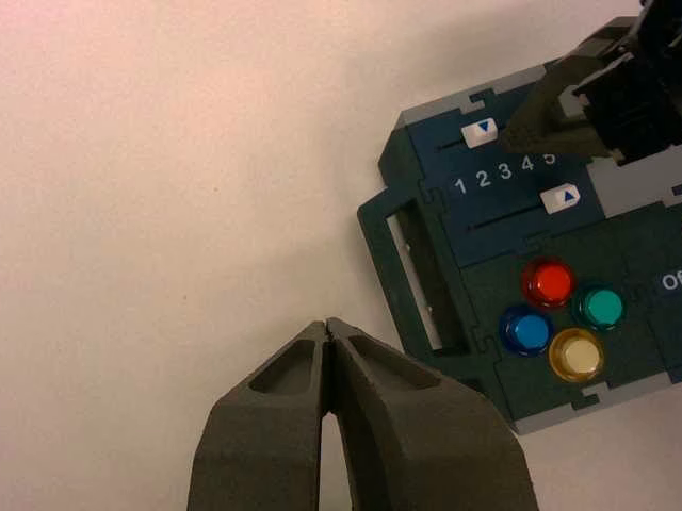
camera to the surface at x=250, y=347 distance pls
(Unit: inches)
14.8 inches or so.
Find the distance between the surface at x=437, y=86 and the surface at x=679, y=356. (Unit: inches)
About 10.3 inches apart.
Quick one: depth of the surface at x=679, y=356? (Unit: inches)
Maybe 12.0 inches.
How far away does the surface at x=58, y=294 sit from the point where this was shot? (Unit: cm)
37.1 centimeters, roughly.
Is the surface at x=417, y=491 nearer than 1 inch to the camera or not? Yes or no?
no
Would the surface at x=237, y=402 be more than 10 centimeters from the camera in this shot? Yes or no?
no
